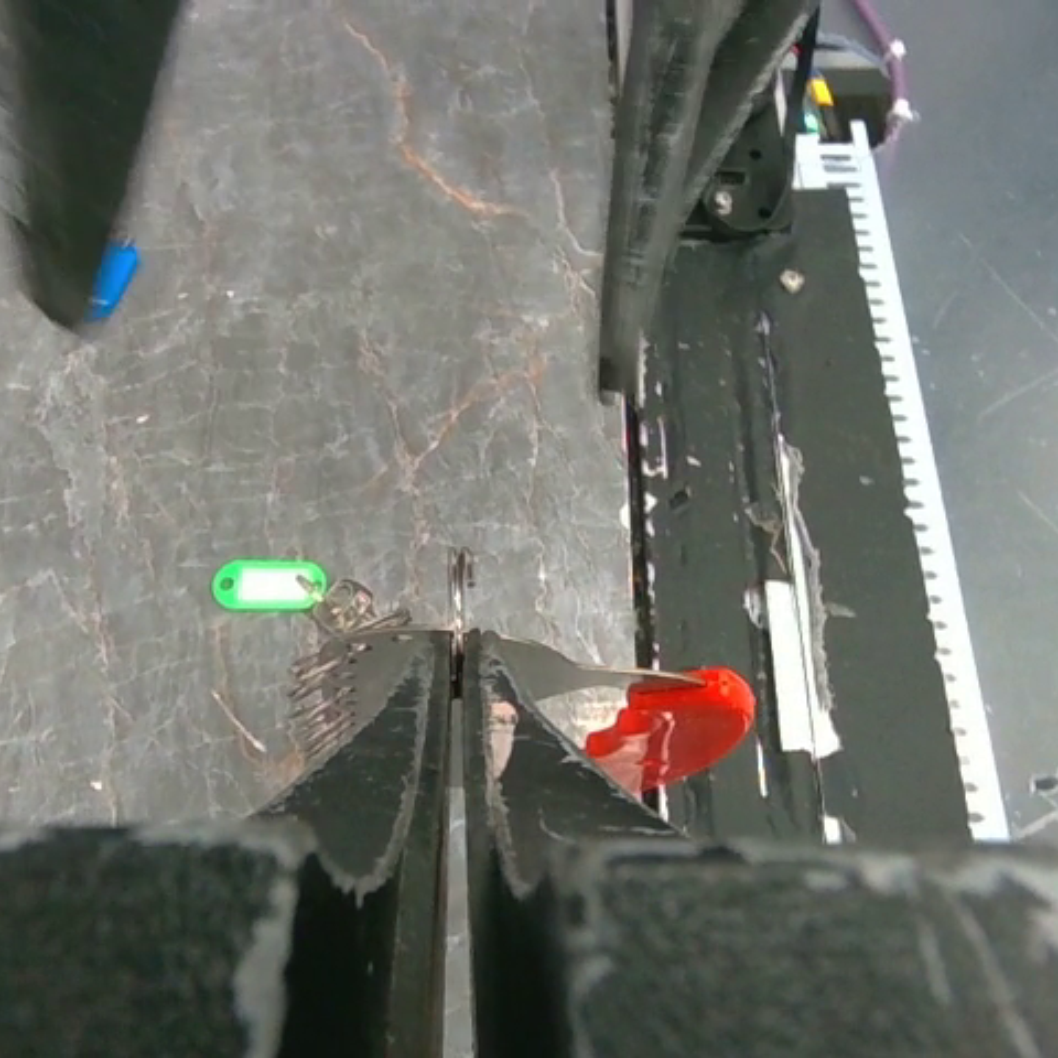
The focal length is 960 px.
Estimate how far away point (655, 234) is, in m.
0.109
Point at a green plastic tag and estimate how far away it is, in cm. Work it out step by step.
Position in the image: (270, 585)
Endpoints: (212, 586), (325, 586)
Size in the image = 325 - 212 = 113 px
Physical size ≈ 4.8 cm
Depth = focal length * physical size / size in the image = 960 * 4.8 / 113 = 40.8 cm
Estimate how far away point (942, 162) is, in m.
0.491
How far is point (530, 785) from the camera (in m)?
0.087
